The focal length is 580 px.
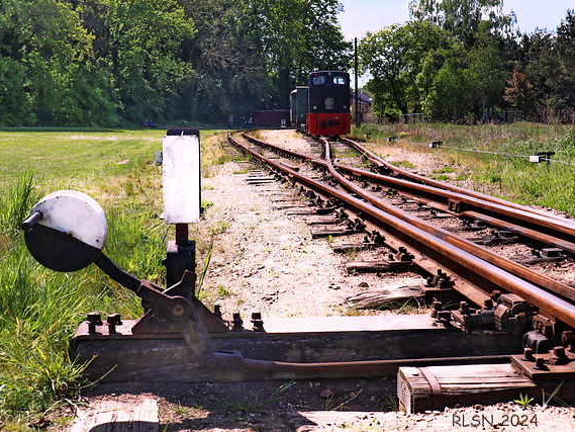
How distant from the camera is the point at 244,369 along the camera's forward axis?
2398mm

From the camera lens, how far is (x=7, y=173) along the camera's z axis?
11063mm

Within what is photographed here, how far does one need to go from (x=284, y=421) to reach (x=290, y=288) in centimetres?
176

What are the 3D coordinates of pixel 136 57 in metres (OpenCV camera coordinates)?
(-16.85, -17.75, 64.53)

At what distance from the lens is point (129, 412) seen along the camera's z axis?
2.13 m

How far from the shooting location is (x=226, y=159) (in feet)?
53.6

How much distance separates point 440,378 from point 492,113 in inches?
2100

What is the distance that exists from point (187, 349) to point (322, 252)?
8.33 feet

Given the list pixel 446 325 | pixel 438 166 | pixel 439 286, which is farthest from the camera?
pixel 438 166

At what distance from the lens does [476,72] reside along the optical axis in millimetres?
57909

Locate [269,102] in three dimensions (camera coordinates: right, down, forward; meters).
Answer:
(-2.37, -14.74, 75.35)

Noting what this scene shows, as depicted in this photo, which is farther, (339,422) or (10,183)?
(10,183)

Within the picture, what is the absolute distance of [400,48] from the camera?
6536 cm

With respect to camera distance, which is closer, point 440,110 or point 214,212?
point 214,212

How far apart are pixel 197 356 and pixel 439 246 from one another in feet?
6.64

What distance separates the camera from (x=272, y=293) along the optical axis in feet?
12.4

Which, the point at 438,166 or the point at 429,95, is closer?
the point at 438,166

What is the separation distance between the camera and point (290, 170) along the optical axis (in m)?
10.8

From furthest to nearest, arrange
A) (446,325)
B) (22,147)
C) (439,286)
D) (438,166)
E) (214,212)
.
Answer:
1. (22,147)
2. (438,166)
3. (214,212)
4. (439,286)
5. (446,325)

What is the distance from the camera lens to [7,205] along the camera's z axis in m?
5.02

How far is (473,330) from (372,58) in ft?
216

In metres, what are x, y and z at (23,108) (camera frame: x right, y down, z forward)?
(-24.84, -10.09, 54.18)

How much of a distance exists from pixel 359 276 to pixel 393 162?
9968 millimetres
